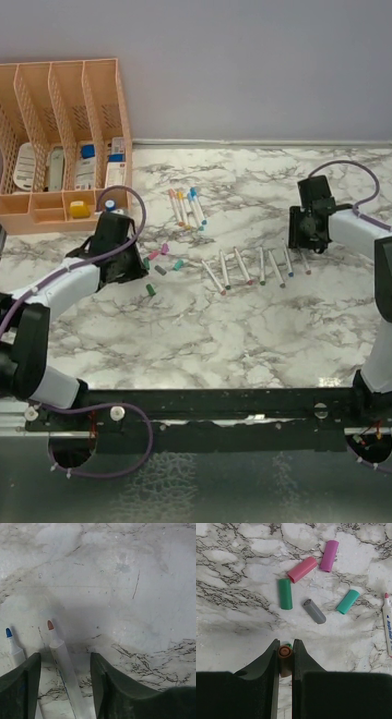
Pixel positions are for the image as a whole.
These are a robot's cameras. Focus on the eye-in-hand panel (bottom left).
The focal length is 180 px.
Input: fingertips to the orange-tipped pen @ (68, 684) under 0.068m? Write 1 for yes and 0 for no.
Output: 1
